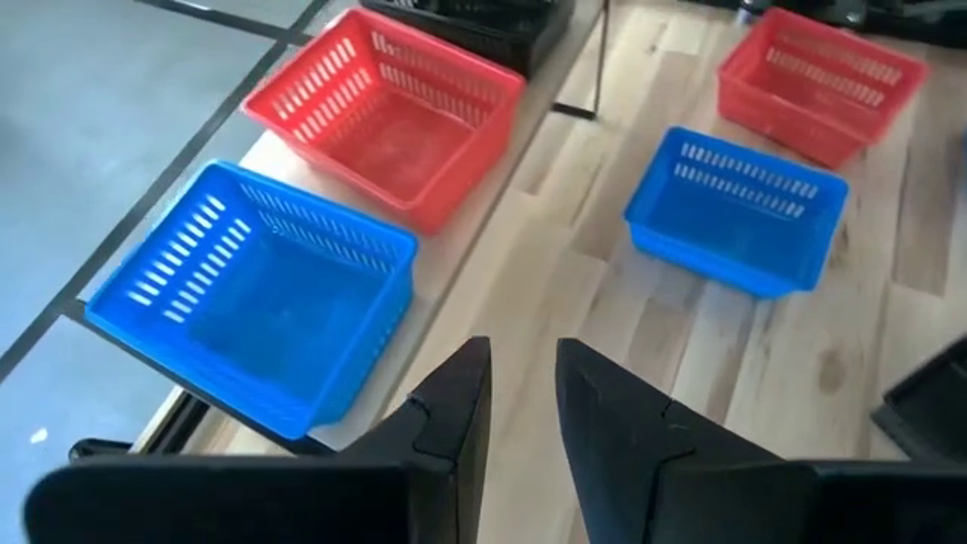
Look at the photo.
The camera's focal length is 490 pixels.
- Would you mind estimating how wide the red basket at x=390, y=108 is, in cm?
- 15.3 cm
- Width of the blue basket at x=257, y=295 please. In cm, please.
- 15.0 cm
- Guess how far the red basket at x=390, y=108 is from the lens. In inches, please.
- 14.7 in
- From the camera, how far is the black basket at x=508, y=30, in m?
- 0.342 m
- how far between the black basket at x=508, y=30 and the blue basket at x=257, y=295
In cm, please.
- 24.9 cm
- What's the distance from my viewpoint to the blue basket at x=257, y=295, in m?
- 0.318 m
